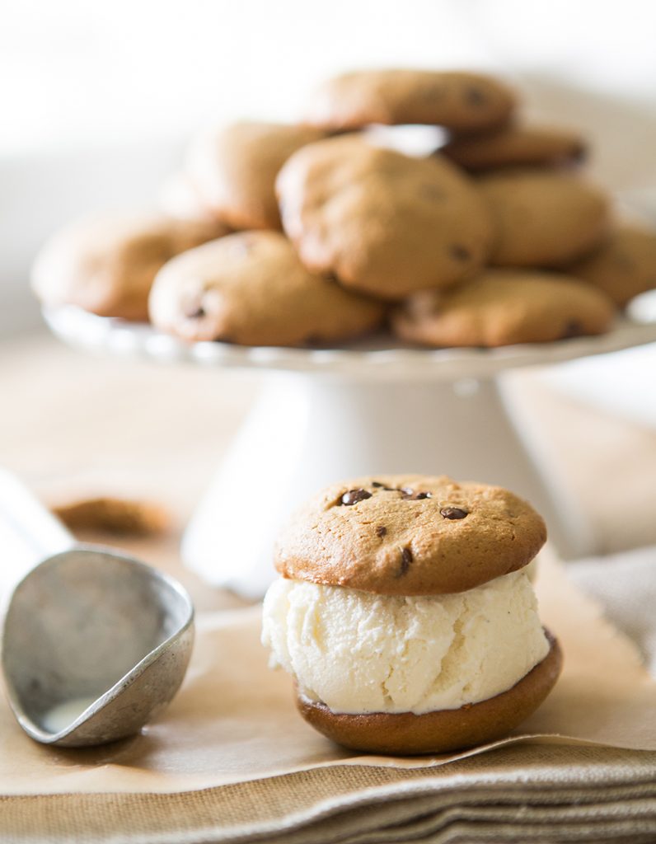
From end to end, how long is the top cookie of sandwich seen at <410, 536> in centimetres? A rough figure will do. 6 cm
